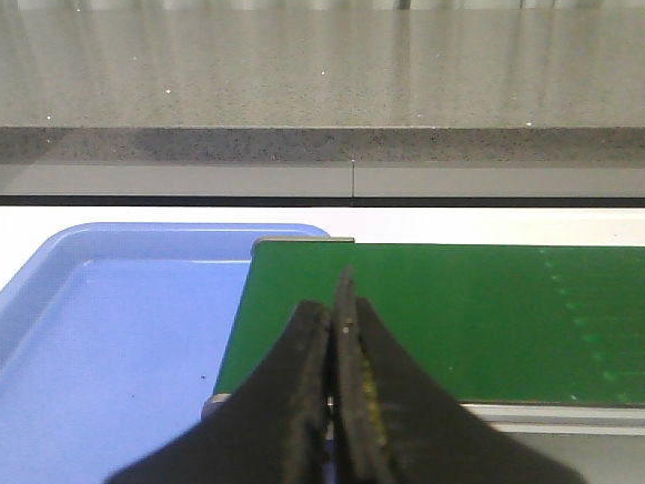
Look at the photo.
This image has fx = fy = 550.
[request] Compare the depth of the point at <575, 3> and the point at <245, 383>; which is closer to the camera?
A: the point at <245, 383> B: the point at <575, 3>
[reply] A: the point at <245, 383>
[request] Can you tell how far the point at <335, 386> is from the camera?
A: 95 mm B: 63 mm
[reply] A: 95 mm
[request] Is the point at <286, 435> nearer to the camera than the point at <330, 99>, or the other way round?
A: the point at <330, 99> B: the point at <286, 435>
[reply] B: the point at <286, 435>
